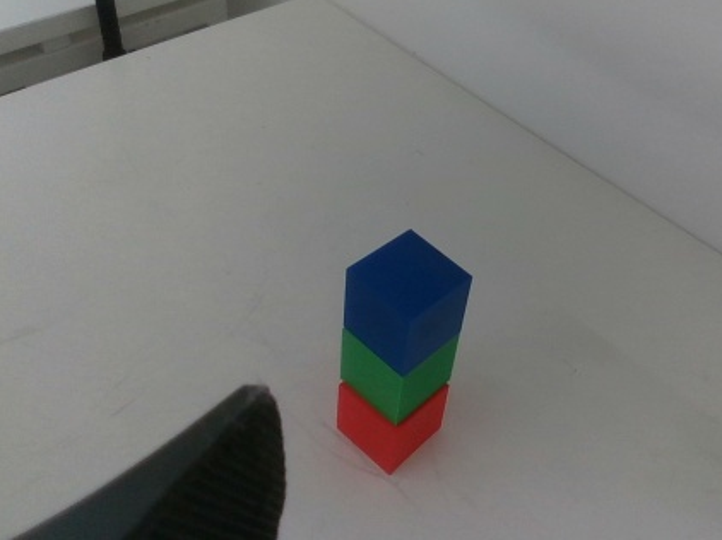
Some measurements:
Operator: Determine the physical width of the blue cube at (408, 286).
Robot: 7.0 centimetres
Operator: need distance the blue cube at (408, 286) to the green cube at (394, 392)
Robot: 7.0 centimetres
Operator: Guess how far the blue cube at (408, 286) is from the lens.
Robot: 41.4 centimetres
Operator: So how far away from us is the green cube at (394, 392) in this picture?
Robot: 44.3 centimetres
